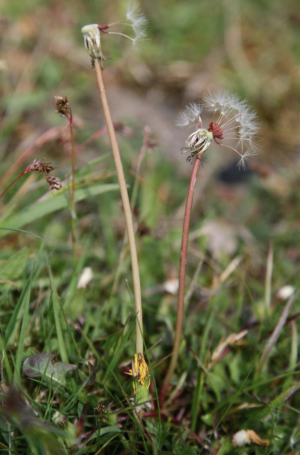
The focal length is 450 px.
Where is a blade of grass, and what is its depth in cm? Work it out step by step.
Position in the image: (22, 335)
Edge pixels: (15, 385), (33, 265)
Size in pixels = sqrt((33 - 15)^2 + (385 - 265)^2) = 121 px
True size: about 5.4 cm
Distance from the camera = focal length * true size / size in pixels = 450 * 5.4 / 121 = 20.1 cm
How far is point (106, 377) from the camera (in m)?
0.218
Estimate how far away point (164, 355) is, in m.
0.248
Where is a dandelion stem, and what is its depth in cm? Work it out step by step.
Position in the image: (126, 208)
Edge pixels: (96, 60), (142, 351)
Size in pixels = sqrt((142 - 96)^2 + (351 - 60)^2) = 295 px
True size: about 12.6 cm
Distance from the camera = focal length * true size / size in pixels = 450 * 12.6 / 295 = 19.2 cm
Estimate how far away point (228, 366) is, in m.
0.253
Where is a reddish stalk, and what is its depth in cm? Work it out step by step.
Position in the image: (181, 281)
Edge pixels: (161, 401), (196, 158)
Size in pixels = sqrt((196 - 161)^2 + (401 - 158)^2) = 246 px
True size: about 11.2 cm
Distance from the camera = focal length * true size / size in pixels = 450 * 11.2 / 246 = 20.5 cm
